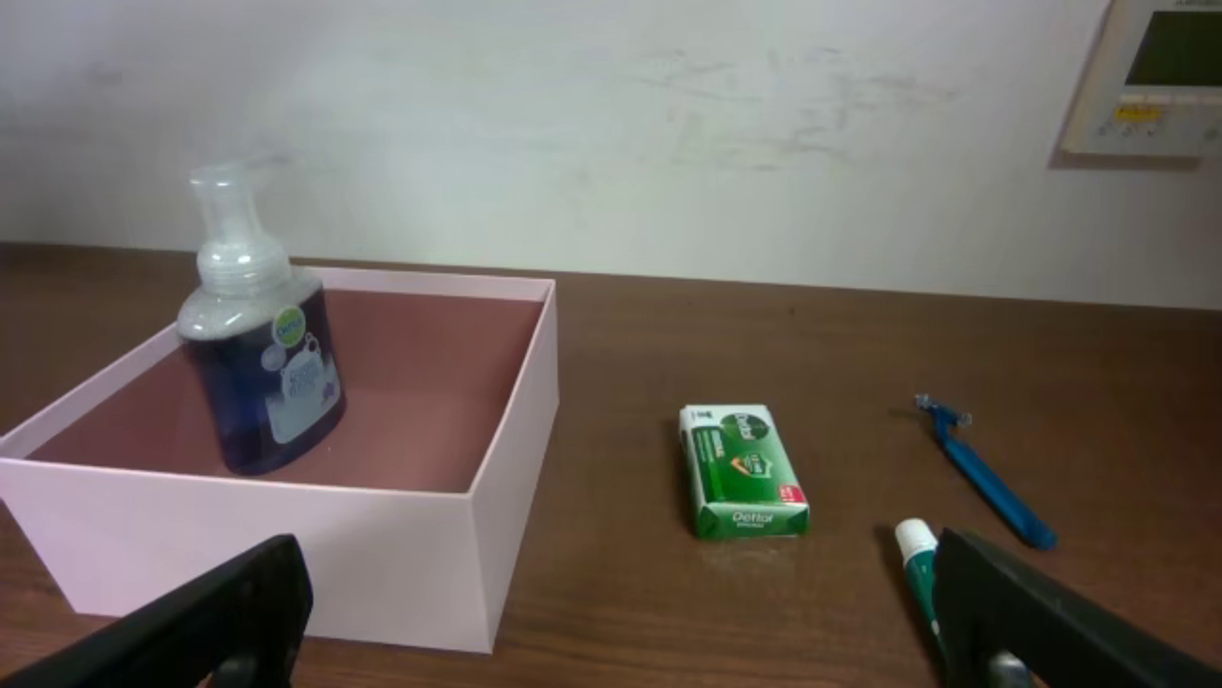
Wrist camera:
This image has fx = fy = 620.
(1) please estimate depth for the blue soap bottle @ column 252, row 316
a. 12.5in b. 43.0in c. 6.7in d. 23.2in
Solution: a
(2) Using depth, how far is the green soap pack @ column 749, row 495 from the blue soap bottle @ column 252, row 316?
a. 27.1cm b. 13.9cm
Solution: a
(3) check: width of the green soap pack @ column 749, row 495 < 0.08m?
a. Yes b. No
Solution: a
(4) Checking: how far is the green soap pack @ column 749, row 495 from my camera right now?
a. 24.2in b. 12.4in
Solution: b
